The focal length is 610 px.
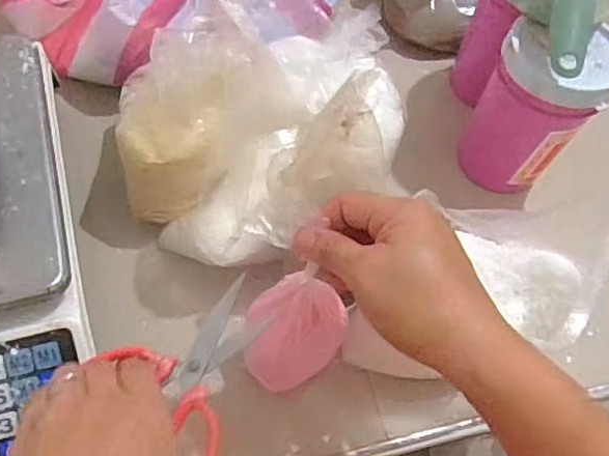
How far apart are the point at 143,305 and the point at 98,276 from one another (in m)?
0.04

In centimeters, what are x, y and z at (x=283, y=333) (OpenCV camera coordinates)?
(-1.4, 7.0, 40.7)

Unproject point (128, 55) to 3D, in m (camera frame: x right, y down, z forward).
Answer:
(-0.150, -0.147, 0.518)

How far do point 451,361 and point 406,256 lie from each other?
0.173ft

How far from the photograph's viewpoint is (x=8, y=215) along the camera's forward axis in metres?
0.39

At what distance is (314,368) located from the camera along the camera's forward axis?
440 millimetres

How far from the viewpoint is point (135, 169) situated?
1.475 ft

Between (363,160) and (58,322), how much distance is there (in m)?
0.24

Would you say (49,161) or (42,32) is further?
(42,32)

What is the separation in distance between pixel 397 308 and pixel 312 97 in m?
0.23

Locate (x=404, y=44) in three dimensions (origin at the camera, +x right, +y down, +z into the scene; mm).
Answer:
(101, -187, 624)

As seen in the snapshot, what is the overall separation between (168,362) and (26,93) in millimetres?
231

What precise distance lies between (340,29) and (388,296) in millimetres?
275

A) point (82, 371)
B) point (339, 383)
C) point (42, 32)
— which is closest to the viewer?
point (82, 371)

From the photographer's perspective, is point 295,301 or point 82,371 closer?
point 82,371

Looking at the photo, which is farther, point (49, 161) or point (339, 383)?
point (339, 383)

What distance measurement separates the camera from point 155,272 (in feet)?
1.60

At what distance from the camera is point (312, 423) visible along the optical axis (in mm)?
448

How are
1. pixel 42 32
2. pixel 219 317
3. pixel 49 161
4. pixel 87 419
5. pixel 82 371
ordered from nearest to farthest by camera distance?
1. pixel 87 419
2. pixel 82 371
3. pixel 219 317
4. pixel 49 161
5. pixel 42 32

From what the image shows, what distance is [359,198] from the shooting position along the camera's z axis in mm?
328

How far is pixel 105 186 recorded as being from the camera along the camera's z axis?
0.53m

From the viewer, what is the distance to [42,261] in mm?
382

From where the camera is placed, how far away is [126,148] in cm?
44.6
